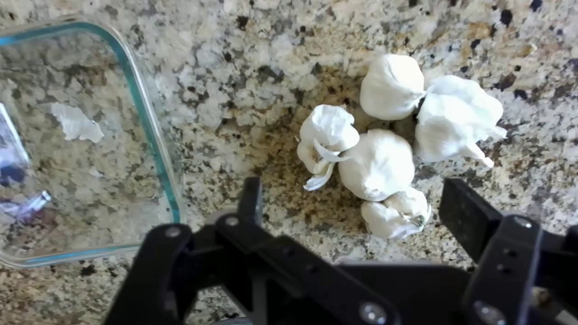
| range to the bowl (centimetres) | 29.8 |
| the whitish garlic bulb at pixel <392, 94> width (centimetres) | 4.4 |
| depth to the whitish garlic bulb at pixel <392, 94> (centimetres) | 23.5 |
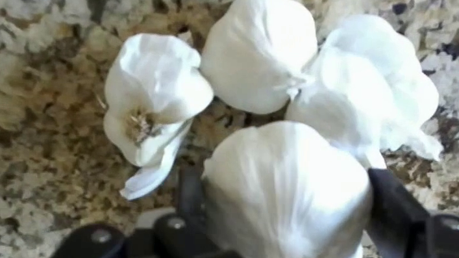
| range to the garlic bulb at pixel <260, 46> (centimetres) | 17.9 |
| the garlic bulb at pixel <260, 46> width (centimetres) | 4.1 |
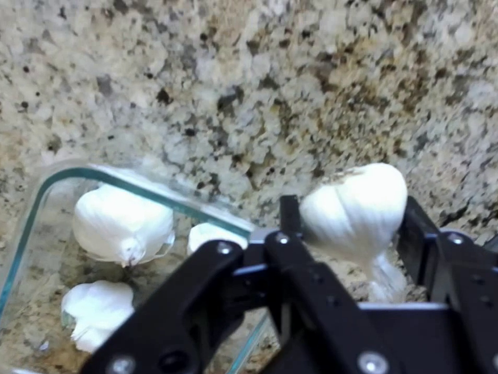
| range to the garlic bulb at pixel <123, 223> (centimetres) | 23.6 |
